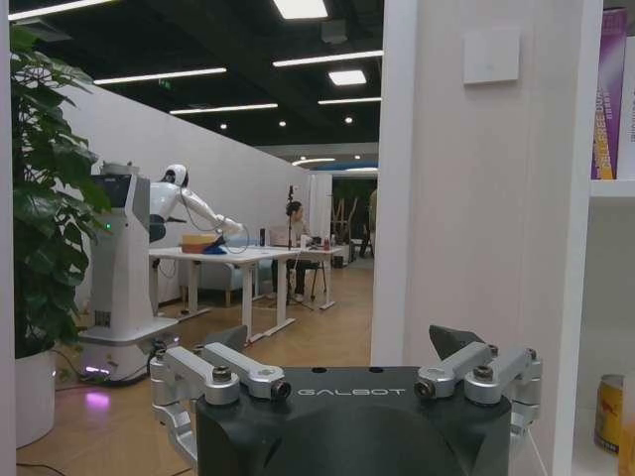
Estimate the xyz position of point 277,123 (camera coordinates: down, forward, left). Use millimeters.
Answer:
(-2182, 7200, 752)

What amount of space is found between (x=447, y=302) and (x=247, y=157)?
5.55m

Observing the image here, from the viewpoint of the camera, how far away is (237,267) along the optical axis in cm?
448.1

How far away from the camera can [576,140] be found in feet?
1.37

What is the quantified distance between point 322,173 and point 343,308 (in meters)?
2.64

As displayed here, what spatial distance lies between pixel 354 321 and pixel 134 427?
8.471 ft

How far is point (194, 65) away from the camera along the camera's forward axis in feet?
21.77

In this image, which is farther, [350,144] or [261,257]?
[350,144]

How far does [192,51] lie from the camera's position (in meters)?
6.62

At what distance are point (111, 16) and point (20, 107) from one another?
16.886 feet

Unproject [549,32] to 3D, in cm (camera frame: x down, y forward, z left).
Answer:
(-31.0, 57.3, -34.1)

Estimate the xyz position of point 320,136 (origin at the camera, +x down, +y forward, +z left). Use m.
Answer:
(-1.900, 7.039, -0.050)

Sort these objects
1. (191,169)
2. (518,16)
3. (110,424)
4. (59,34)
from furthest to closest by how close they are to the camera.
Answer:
(59,34) → (191,169) → (110,424) → (518,16)

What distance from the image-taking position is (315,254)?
14.724 ft

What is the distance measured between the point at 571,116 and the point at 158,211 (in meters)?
2.71

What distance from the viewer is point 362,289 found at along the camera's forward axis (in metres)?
6.00

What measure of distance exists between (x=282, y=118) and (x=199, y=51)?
68.98 inches

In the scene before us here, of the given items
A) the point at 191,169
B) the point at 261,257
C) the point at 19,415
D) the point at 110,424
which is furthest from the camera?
the point at 191,169

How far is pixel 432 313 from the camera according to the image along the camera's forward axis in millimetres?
728

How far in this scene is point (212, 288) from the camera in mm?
4492

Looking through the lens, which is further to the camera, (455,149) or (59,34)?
(59,34)

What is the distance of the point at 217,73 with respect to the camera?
705.6cm

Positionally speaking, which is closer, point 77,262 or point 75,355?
point 77,262
